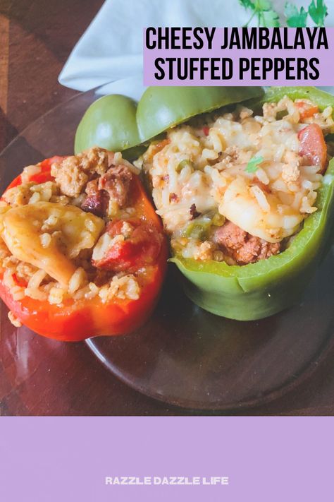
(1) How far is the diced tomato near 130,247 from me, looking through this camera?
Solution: 15.0 inches, roughly.
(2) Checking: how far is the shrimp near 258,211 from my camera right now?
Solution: About 14.6 inches from the camera.
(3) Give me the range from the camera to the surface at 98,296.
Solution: Maybe 15.0 inches.
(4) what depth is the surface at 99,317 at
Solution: It's 15.2 inches away.
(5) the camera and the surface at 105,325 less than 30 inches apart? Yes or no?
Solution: Yes.
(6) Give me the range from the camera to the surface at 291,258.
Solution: Somewhere near 14.8 inches.
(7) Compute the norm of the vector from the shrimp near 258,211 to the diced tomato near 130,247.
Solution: Close to 2.3 inches.
